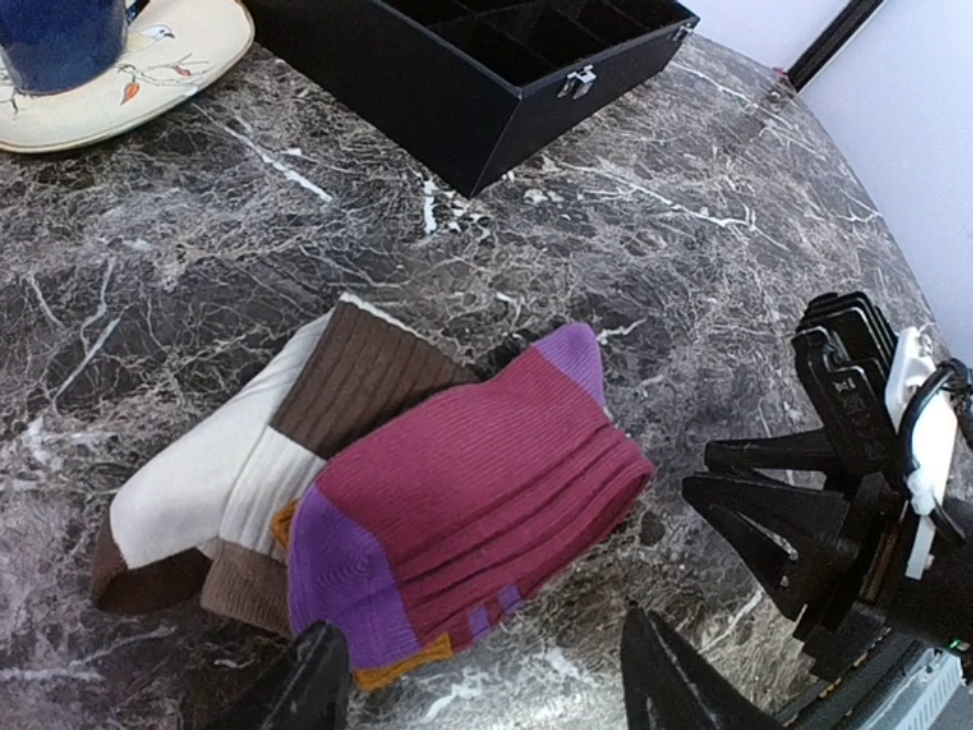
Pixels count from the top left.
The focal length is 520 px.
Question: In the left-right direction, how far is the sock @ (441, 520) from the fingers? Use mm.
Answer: left 14 mm

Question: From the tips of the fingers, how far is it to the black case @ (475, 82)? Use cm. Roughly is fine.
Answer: roughly 23 cm

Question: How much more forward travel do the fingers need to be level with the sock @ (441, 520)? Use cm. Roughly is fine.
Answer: roughly 8 cm

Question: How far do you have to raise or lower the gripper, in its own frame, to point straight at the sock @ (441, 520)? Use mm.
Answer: down 38 mm

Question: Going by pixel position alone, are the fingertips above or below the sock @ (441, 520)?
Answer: below

